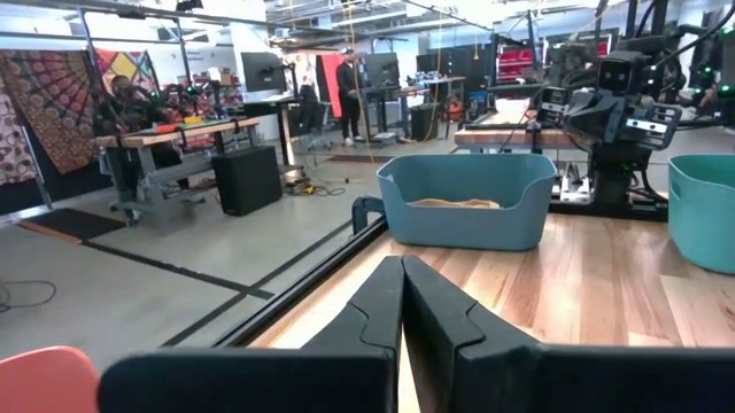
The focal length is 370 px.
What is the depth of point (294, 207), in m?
3.781
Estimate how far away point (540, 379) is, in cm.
3.7
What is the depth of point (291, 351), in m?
0.035
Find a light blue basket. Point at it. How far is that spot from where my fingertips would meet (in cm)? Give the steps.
Where the fingertips would meet: at (404, 274), depth: about 11.0 cm
Light blue basket: at (507, 178), depth: about 68.0 cm
Forward = object depth - fingertip depth = 68.0 - 11.0 = 57.0 cm
Right of the fingertips: about 24.1 cm
Down from the fingertips: about -7.7 cm
Distance = sqrt(forward^2 + right^2 + down^2) = sqrt(57.0^2 + 24.1^2 + (-7.7)^2) = 62.4 cm
